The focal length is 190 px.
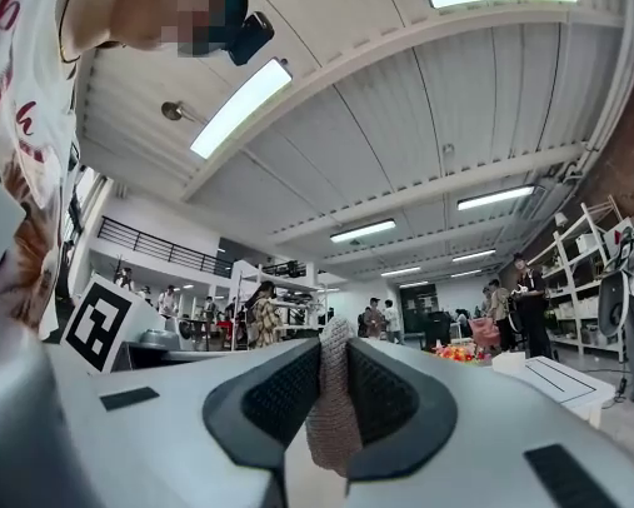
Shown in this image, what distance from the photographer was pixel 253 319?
7.067 feet

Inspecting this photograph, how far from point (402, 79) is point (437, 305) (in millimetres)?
6361

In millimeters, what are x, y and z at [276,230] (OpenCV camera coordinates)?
(-889, -507, 4125)

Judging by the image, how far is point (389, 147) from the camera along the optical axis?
1957 mm

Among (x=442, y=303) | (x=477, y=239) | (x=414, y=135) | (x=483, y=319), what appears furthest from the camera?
(x=442, y=303)

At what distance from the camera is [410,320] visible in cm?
580.0

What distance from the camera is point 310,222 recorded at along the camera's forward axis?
3663 millimetres

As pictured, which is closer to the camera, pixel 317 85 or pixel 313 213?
pixel 317 85

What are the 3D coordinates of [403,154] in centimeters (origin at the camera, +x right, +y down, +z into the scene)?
(107.1, -125.3, 203.9)

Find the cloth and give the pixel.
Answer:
(332, 408)

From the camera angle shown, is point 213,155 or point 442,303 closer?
point 213,155

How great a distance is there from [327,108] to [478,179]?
2.244 meters

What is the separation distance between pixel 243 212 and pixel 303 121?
215.8 centimetres

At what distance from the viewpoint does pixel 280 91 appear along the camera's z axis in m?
1.389

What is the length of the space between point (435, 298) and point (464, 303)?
0.996 meters

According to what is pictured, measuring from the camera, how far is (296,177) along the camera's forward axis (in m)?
2.532

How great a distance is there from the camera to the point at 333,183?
264.9 cm

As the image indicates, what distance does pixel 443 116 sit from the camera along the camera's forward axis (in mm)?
1461

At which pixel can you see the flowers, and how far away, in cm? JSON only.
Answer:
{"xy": [463, 354], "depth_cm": 49.7}
